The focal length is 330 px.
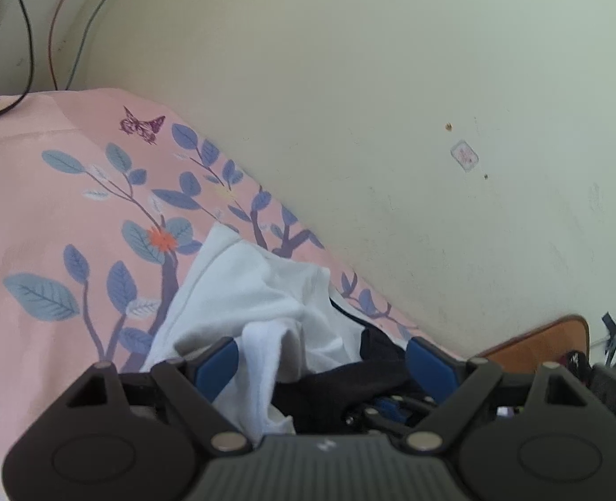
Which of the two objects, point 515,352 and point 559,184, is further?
point 515,352

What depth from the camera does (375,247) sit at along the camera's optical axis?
1.357ft

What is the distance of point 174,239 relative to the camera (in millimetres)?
232

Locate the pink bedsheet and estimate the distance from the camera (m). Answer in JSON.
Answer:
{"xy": [52, 209], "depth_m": 0.160}

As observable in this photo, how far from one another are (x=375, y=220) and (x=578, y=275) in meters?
0.341

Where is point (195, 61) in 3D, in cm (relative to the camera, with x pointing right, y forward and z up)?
(-14.2, 34.7, 23.5)

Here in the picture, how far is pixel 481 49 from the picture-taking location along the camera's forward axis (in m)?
0.300

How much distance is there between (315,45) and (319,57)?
17 mm

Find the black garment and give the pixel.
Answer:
[362,382]

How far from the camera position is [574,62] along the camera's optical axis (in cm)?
27.2

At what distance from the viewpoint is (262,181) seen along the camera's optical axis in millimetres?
397

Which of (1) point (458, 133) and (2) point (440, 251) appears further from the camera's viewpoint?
(2) point (440, 251)

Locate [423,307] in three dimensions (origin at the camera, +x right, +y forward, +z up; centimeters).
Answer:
(16.0, 43.8, -7.8)

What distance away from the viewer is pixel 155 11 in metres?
0.321

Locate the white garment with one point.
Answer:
[247,298]

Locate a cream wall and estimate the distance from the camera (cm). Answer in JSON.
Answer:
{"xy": [385, 93], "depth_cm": 34.2}

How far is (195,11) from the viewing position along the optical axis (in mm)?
321

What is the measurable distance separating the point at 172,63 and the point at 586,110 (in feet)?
1.791

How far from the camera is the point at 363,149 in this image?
0.370 meters

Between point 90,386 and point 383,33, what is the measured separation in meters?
0.403

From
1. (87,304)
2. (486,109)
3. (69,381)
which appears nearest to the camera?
(69,381)
